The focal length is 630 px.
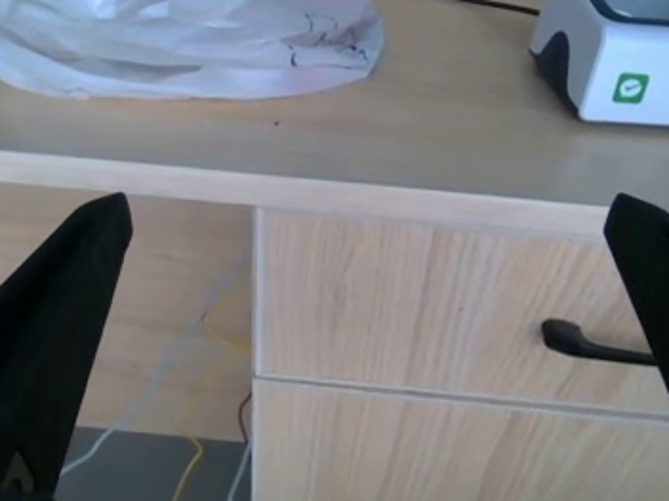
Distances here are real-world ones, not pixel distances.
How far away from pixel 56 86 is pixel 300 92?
5.31 inches

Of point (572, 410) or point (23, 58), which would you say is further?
point (572, 410)

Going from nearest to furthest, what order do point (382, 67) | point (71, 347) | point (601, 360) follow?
point (71, 347) → point (601, 360) → point (382, 67)

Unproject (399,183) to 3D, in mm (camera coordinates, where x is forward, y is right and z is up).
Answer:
(299, 32, 31)

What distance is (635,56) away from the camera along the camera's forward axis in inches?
13.54

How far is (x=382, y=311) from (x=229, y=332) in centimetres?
72.8

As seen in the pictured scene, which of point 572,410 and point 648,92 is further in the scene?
point 572,410

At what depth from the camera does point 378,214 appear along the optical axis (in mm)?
301

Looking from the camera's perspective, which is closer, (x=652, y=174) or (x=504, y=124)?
(x=652, y=174)

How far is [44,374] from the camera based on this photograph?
86 millimetres

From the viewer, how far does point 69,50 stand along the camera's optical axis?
316 millimetres

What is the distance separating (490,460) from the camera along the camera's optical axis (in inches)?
17.11

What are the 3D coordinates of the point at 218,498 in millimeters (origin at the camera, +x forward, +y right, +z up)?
(1143, -211, -454)

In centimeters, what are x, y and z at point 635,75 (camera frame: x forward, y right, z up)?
(34.9, 17.0, 9.8)

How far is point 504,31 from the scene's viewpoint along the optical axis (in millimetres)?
491

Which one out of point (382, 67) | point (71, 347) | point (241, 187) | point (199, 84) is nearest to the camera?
point (71, 347)

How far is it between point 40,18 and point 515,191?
0.229 m

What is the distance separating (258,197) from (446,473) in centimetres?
26.4

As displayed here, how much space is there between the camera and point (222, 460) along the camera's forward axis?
118.4 centimetres

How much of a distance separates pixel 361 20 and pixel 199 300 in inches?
26.58

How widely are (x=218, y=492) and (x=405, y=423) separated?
2.779ft

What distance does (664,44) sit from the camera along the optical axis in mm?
342

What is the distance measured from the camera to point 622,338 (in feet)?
1.163
